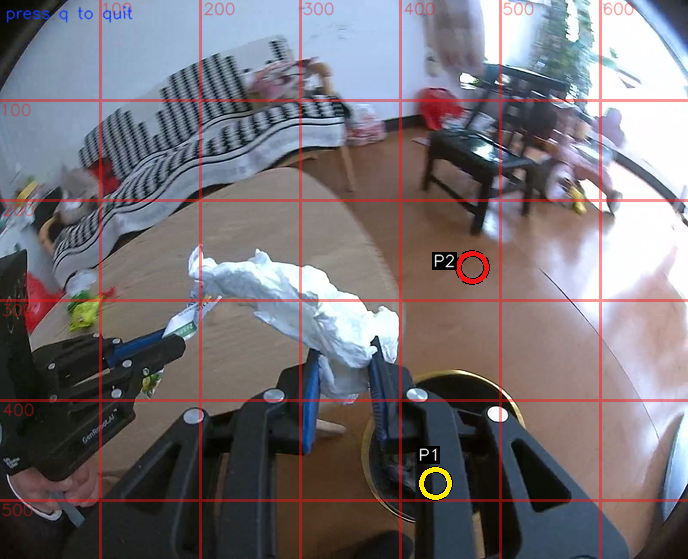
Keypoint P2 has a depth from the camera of eighty-two centimetres.
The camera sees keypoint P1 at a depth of four centimetres.
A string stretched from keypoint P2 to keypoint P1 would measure eighty-eight centimetres.
